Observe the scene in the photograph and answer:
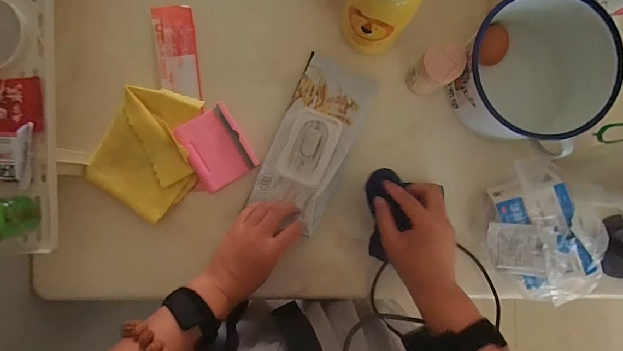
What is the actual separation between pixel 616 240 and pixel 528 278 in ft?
0.461

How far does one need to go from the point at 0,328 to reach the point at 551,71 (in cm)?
82.2

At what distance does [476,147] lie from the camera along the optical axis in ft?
1.571

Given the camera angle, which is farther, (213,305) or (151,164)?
(151,164)

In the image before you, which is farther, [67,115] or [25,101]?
[67,115]

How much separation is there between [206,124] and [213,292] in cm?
22.1

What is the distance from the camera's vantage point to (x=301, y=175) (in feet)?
1.523

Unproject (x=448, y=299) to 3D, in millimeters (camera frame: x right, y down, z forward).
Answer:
(140, 126, 356)

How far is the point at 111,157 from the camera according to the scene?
1.552 ft

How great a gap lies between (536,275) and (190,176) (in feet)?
1.568

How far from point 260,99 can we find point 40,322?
18.30 inches

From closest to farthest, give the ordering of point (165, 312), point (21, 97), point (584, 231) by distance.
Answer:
point (165, 312), point (21, 97), point (584, 231)

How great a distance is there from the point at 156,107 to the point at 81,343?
41.8 cm

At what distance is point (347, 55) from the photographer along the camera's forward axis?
493 mm

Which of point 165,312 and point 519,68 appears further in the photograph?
point 519,68

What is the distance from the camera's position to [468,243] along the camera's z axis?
0.491 metres

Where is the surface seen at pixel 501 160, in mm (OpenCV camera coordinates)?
(253, -20, 466)

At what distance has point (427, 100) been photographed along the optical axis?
487 millimetres

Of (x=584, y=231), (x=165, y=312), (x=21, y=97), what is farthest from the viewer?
(x=584, y=231)

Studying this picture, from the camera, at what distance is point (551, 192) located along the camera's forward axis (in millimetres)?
437

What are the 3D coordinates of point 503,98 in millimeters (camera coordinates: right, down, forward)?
(307, -124, 558)

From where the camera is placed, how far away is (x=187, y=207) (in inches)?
19.18

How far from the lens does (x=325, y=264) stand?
487 millimetres
